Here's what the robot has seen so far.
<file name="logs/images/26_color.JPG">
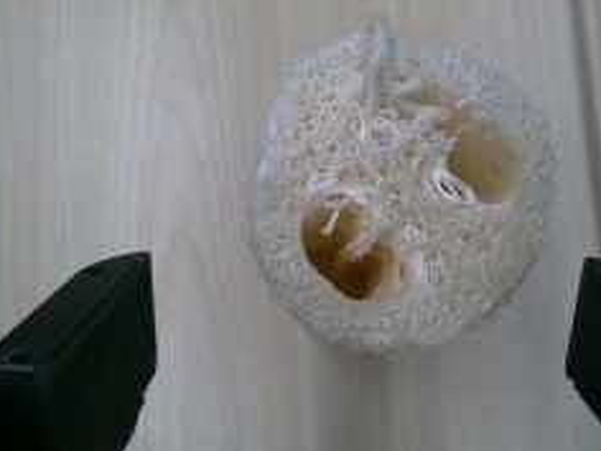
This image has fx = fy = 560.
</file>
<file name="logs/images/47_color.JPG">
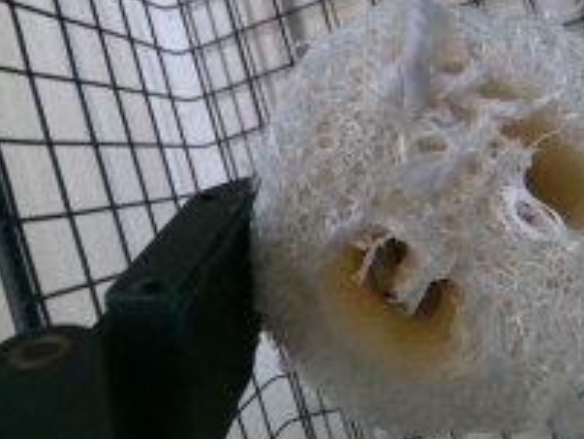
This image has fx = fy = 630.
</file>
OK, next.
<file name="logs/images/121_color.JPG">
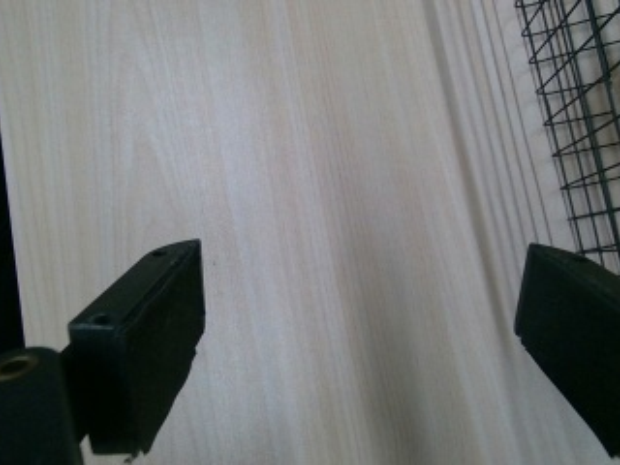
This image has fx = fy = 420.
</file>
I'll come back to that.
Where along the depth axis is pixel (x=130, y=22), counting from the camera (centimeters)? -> Estimated at 20.0 centimeters.
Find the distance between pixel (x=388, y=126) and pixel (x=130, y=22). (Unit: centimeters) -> Just about 13.2 centimeters.
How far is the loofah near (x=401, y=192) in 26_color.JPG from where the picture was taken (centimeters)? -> The depth is 10.6 centimeters.
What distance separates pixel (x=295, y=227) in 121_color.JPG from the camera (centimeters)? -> Its depth is about 18.2 centimeters.
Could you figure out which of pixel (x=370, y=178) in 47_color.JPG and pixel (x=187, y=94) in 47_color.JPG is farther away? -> Pixel (x=187, y=94) in 47_color.JPG sits farther back.
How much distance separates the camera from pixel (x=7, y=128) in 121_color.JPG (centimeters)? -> 20.3 centimeters or so.
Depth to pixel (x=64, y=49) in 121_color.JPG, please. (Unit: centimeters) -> 20.3 centimeters or so.
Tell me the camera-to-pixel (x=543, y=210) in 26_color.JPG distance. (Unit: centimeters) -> Pixel (x=543, y=210) in 26_color.JPG sits about 10.6 centimeters away.
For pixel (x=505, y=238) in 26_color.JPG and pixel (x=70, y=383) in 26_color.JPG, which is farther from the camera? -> pixel (x=505, y=238) in 26_color.JPG
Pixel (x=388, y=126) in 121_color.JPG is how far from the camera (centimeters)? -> Around 18.0 centimeters.
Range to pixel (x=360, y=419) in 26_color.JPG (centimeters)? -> About 17.5 centimeters from the camera.
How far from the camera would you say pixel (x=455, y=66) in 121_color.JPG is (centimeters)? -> 17.8 centimeters or so.
